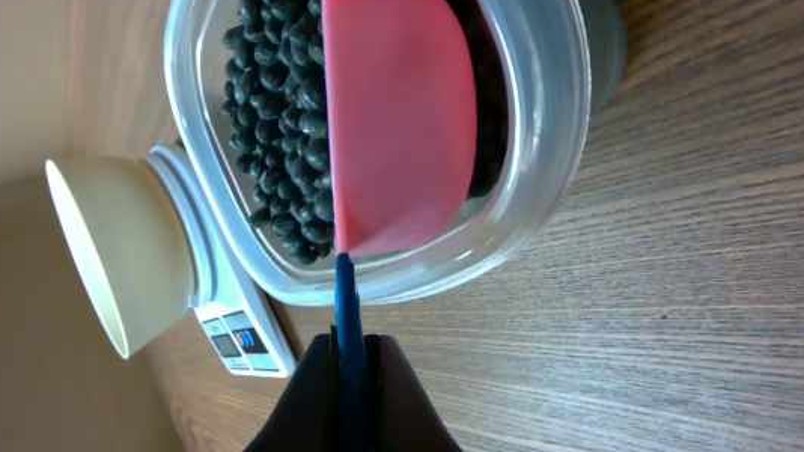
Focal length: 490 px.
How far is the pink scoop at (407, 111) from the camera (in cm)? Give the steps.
True size ≈ 3.5 cm
Edges: (329, 116), (475, 107)
Apparent size = √((475 − 329)² + (116 − 107)²) = 146 px
Distance = focal length × true size ÷ apparent size = 490 × 3.5 ÷ 146 = 11.7 cm
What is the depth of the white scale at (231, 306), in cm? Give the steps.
True size ≈ 20.5 cm
Edges: (150, 155), (266, 375)
Apparent size = √((266 − 150)² + (375 − 155)²) = 249 px
Distance = focal length × true size ÷ apparent size = 490 × 20.5 ÷ 249 = 40.3 cm
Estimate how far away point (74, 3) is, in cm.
57.2
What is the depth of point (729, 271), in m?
0.131
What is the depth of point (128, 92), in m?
0.511
